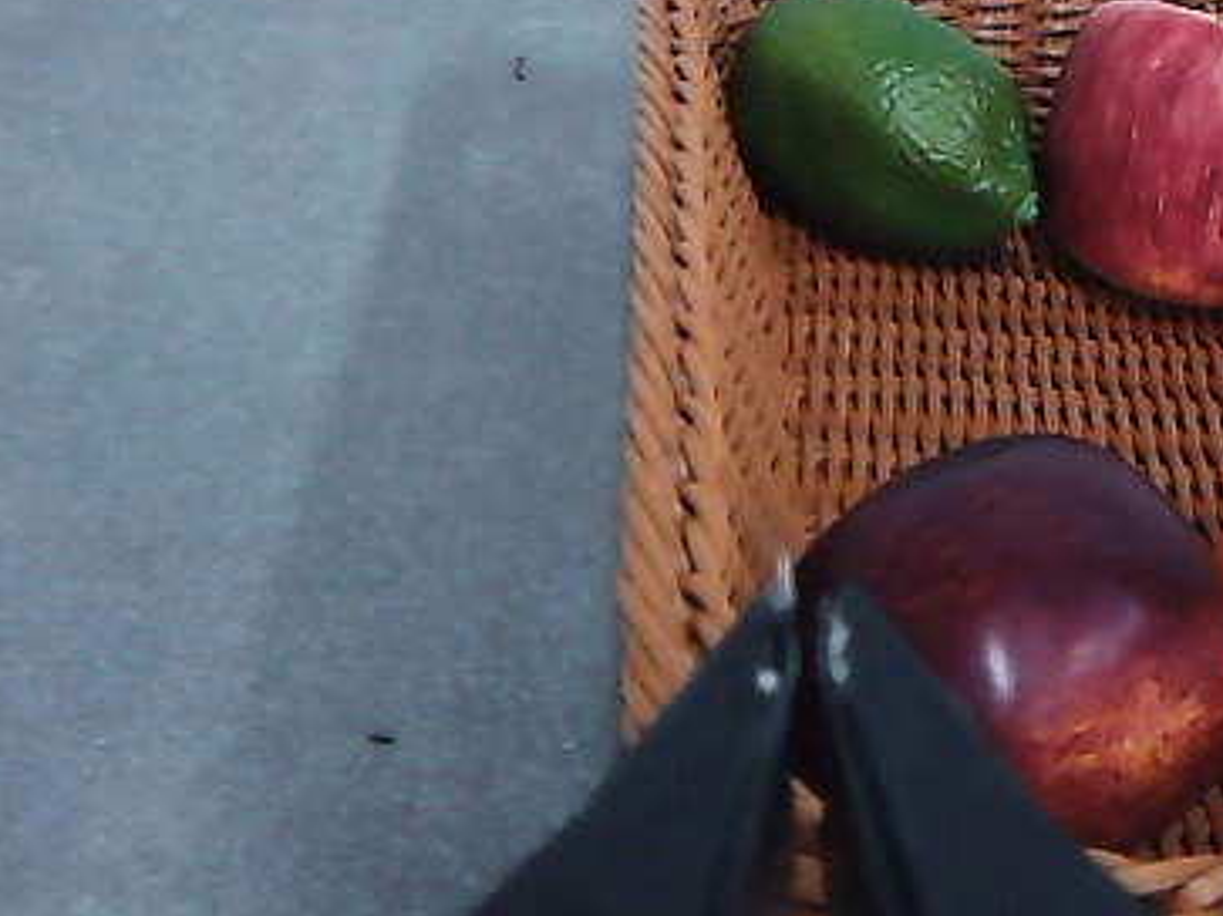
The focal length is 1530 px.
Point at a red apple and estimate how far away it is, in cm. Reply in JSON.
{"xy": [1201, 129], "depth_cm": 33.7}
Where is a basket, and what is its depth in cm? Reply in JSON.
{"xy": [796, 365], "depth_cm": 33.7}
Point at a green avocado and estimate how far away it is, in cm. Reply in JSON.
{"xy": [881, 122], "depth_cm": 35.0}
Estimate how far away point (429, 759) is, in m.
0.25
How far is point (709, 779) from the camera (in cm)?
9.4
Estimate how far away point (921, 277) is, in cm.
37.3
